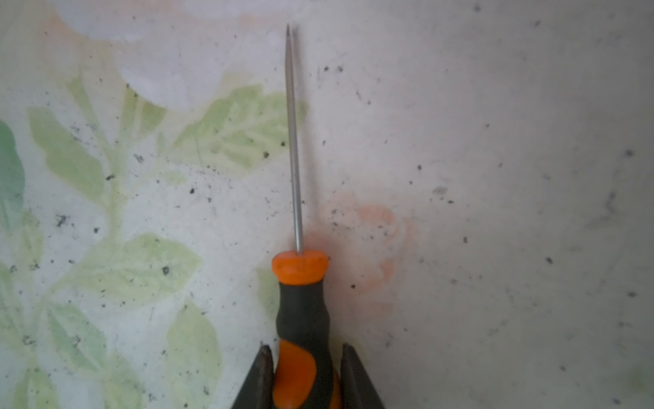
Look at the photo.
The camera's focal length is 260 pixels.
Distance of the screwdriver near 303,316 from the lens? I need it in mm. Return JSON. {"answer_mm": 81}
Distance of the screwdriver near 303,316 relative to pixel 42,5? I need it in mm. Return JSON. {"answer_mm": 157}
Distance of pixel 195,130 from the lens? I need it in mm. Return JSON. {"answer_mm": 98}
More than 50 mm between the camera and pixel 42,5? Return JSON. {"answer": true}
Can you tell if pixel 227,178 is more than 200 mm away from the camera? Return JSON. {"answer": false}
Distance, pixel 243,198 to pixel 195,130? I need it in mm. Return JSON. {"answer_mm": 32}
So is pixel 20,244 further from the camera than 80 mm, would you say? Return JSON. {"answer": true}
